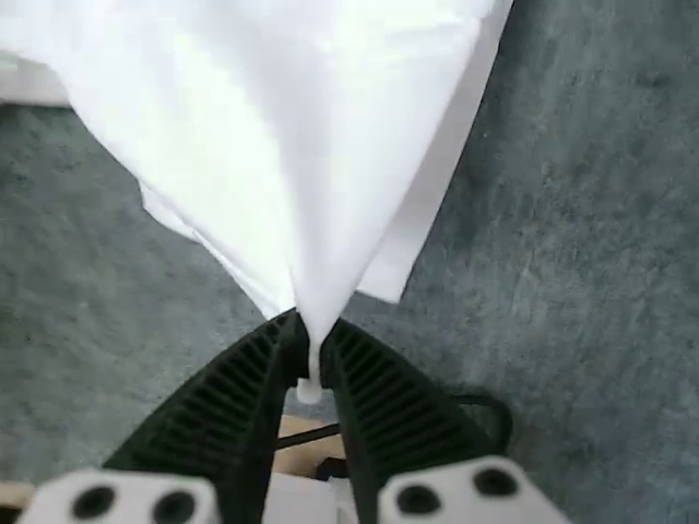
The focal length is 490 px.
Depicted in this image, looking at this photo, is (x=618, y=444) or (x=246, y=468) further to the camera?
(x=618, y=444)

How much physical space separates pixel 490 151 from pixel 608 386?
11.0 centimetres

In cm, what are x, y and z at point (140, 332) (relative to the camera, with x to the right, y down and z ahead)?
(-8.3, 3.2, 20.3)

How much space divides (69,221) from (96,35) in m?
0.069

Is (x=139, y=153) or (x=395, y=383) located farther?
(x=139, y=153)

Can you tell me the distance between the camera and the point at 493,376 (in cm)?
20.4

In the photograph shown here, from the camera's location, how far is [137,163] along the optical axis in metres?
0.177

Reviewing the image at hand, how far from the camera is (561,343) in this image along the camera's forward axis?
0.199 m

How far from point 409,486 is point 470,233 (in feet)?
0.417

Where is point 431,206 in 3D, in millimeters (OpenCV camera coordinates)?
(33, -18, 185)

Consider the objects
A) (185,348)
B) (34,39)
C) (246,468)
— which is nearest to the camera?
(246,468)

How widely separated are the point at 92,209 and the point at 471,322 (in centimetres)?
15.3

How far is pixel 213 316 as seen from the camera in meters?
0.200

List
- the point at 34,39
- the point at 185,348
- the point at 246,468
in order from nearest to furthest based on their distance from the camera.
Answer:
the point at 246,468, the point at 34,39, the point at 185,348

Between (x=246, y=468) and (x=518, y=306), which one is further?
(x=518, y=306)

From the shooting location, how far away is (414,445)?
0.285 feet

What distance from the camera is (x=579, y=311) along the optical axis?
19.6 cm

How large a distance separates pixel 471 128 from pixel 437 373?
9.8cm

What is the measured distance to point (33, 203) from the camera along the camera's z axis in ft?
0.623

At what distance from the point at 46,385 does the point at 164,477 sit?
0.168 meters

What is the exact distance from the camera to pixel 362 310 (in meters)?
0.198

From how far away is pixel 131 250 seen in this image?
19.4cm

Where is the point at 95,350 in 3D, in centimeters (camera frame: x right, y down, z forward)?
(-10.2, 4.0, 20.6)
